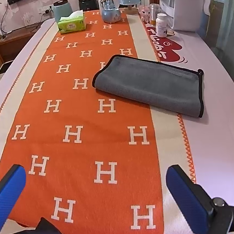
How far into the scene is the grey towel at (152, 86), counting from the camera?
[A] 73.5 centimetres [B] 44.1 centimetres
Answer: B
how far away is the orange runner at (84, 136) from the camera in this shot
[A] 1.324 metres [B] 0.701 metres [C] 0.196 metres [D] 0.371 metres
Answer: D
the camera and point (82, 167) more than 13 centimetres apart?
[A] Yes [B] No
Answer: A
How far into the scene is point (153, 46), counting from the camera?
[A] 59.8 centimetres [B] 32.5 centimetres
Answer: A
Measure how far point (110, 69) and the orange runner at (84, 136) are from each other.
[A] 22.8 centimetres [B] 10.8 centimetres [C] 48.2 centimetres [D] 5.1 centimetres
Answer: A
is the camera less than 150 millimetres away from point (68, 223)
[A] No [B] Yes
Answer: A
